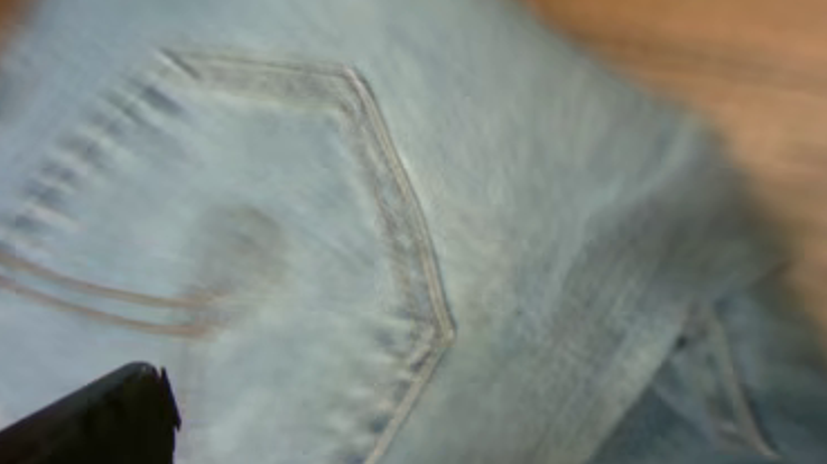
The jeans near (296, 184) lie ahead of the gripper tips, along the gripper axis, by 0.087 metres.
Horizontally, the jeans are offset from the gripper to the left.
